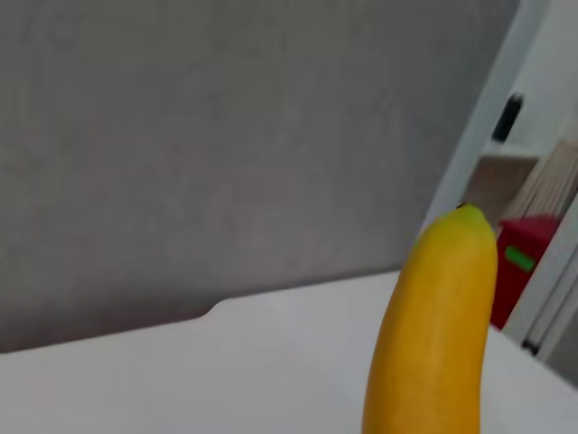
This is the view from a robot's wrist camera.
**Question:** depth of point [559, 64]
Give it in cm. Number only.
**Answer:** 195.6

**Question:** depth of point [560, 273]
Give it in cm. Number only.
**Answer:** 102.2

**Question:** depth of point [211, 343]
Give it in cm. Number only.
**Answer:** 57.3

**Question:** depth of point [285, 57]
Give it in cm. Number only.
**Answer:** 52.9

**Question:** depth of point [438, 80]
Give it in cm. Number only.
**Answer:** 69.3

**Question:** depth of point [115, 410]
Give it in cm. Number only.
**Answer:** 46.4

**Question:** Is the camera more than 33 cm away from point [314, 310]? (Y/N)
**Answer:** Y

